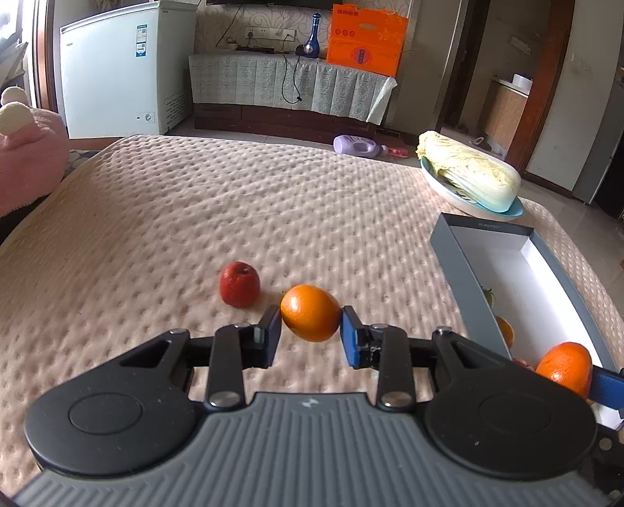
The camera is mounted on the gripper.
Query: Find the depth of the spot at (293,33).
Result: Approximately 1.600 m.
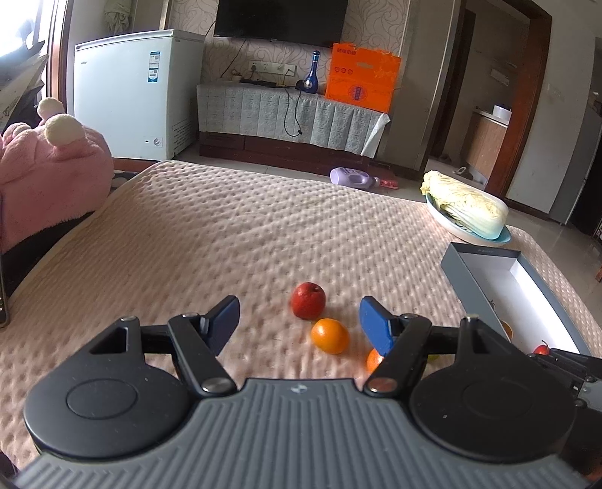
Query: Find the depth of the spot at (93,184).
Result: Approximately 0.303 m.
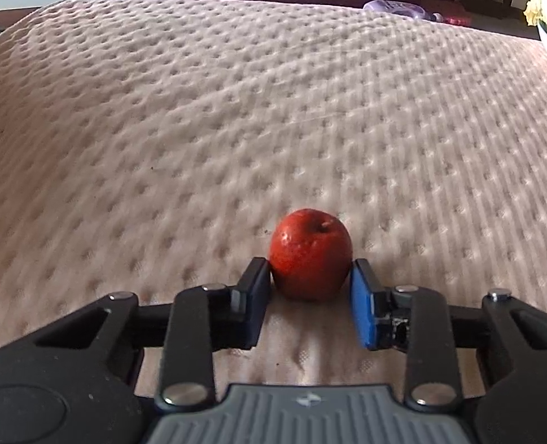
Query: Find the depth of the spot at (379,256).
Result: Approximately 0.187 m.
